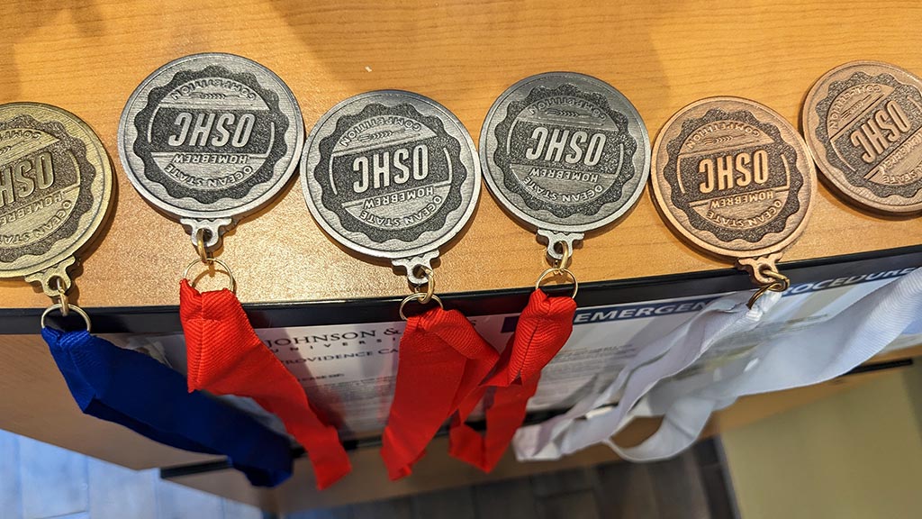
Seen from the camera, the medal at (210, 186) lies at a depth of 27.0 centimeters.
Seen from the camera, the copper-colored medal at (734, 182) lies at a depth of 29.0 centimeters.
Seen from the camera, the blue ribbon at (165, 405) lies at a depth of 32.2 centimeters.
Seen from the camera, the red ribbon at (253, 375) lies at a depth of 29.6 centimeters.
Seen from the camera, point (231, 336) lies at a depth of 26.7 centimeters.
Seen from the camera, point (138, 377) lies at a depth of 29.9 centimeters.
